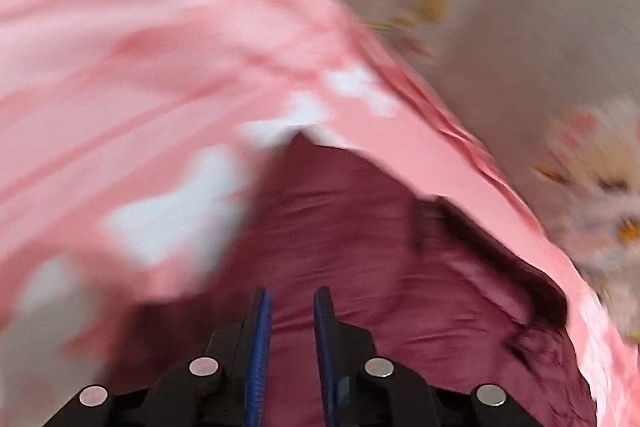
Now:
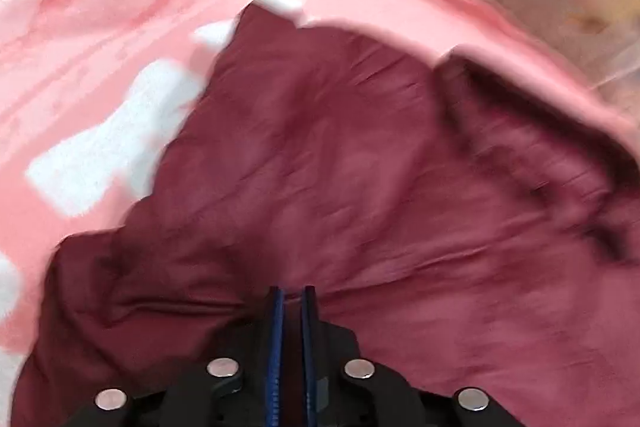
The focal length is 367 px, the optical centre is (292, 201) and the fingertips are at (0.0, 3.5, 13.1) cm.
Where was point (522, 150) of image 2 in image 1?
[471, 279]
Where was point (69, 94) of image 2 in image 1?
[136, 152]
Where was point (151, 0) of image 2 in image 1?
[212, 80]
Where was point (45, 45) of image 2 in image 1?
[111, 89]
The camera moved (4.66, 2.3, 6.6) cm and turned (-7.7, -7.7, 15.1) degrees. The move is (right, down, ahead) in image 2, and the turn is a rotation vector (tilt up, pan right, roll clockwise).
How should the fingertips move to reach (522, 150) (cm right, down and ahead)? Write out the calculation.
Match in image 1: (471, 279)
Lens distortion: too large to triangulate
Depth ≈ 19.8 cm
Right of the camera ≈ 14.7 cm
Down from the camera ≈ -3.2 cm
Offset = (right, down, depth) - fingertips = (14.7, -3.2, 19.8) - (0.0, 3.5, 13.1) = (14.7, -6.7, 6.7) cm
Would the fingertips close on that exact spot? no
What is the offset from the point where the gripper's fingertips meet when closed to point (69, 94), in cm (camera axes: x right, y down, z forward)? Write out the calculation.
Match in image 1: (136, 152)
Lens distortion: too large to triangulate
Depth ≈ 18.4 cm
Right of the camera ≈ -13.4 cm
Down from the camera ≈ -6.4 cm
Offset = (right, down, depth) - fingertips = (-13.4, -6.4, 18.4) - (0.0, 3.5, 13.1) = (-13.4, -9.9, 5.3) cm
Would the fingertips close on that exact spot? no
